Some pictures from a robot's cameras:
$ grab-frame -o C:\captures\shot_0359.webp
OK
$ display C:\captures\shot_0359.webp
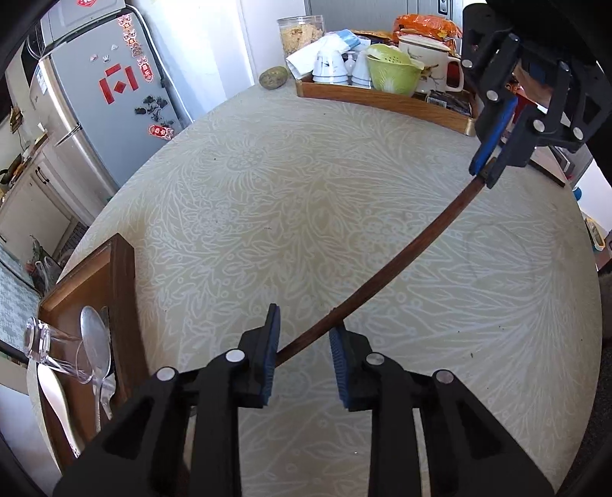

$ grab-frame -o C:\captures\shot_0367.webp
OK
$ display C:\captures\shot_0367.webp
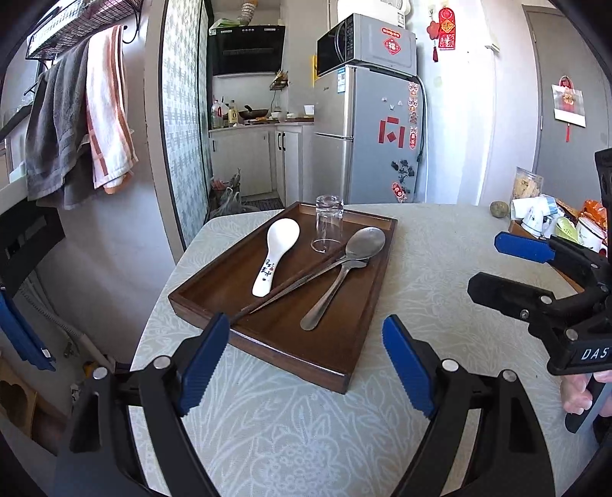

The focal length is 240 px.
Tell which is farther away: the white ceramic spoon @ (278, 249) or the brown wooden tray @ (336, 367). white ceramic spoon
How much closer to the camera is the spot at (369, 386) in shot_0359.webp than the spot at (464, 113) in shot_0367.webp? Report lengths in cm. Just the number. 59
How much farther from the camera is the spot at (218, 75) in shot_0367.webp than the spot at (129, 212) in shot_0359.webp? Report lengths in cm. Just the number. 157
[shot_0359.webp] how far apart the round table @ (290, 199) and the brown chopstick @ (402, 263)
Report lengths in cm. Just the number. 13
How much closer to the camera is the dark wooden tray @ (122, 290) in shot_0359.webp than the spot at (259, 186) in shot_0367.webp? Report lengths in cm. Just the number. 202
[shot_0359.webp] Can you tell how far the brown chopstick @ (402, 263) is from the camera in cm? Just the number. 10
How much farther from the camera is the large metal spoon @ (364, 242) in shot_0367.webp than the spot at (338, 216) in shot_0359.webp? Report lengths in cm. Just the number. 10
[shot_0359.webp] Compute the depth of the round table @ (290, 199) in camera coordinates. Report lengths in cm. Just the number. 20
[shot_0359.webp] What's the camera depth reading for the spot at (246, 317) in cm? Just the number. 15
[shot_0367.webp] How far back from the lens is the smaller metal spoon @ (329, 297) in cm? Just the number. 23
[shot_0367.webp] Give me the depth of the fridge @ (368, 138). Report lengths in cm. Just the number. 85
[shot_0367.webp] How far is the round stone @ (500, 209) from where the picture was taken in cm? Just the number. 45
